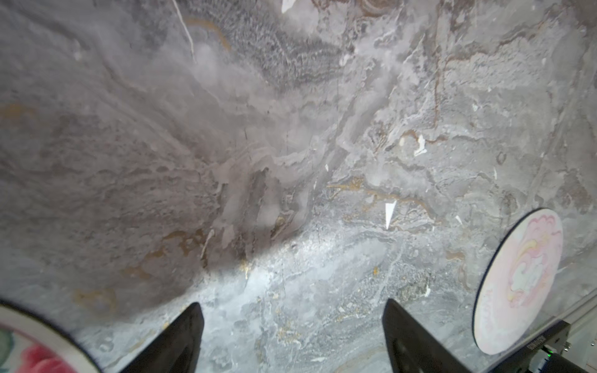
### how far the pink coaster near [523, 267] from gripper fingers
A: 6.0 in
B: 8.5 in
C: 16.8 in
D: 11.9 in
D: 11.9 in

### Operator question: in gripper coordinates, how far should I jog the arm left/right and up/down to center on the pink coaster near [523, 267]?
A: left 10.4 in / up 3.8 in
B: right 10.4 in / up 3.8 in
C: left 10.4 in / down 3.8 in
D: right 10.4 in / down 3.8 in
D: right 10.4 in / down 3.8 in

